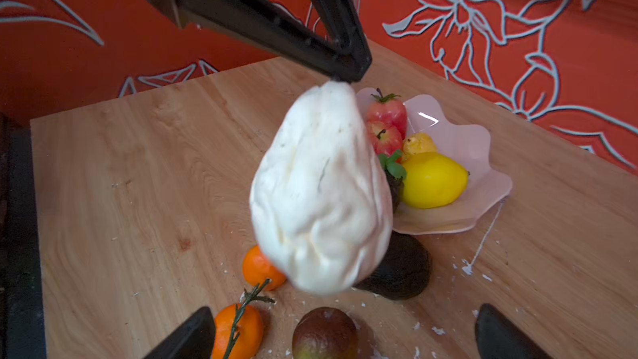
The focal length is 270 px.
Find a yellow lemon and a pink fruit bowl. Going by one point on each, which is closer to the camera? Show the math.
Yellow lemon: at (435, 180), depth ≈ 30.6 cm
Pink fruit bowl: at (462, 141), depth ≈ 39.1 cm
Compare the depths: 30.6 < 39.1
Closer to the camera: yellow lemon
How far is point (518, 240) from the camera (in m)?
0.336
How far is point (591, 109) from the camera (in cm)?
45.6
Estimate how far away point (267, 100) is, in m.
0.513
